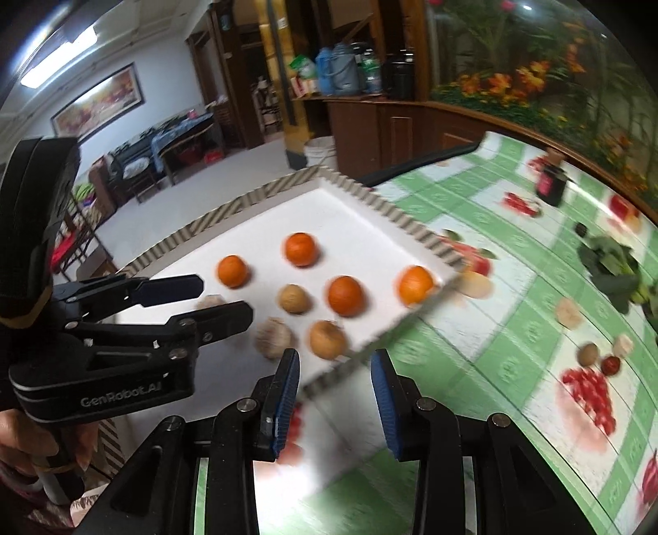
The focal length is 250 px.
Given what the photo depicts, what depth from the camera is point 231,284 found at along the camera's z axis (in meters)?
0.221

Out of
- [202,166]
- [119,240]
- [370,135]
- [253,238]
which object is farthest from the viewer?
[202,166]

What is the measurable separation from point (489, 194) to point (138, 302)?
430mm

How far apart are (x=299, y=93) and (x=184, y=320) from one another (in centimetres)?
199.2

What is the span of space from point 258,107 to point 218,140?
1.035 metres

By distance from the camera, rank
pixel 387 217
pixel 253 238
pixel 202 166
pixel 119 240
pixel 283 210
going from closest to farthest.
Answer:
pixel 387 217, pixel 253 238, pixel 283 210, pixel 119 240, pixel 202 166

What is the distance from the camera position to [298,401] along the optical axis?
0.540 ft

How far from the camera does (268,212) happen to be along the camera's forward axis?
0.296 m

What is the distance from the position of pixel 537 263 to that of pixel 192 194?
297.4 cm

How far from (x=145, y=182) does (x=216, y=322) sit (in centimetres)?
405.0

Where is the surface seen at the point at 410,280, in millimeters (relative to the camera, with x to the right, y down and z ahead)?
(59, -10, 183)

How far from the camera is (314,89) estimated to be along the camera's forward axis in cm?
131.5

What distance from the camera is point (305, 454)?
14.0 centimetres

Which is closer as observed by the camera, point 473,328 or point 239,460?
point 239,460

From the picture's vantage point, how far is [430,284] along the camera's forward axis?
178mm

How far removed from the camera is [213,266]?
0.251m

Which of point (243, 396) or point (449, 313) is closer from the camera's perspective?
point (243, 396)

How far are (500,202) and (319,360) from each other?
1.080ft

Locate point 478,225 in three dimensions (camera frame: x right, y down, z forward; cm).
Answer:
(17.8, -8.1, 26.1)

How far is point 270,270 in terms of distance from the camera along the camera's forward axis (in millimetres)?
239

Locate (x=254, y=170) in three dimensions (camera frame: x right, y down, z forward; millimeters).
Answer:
(-827, -1313, 2417)

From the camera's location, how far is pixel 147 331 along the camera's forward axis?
86 millimetres
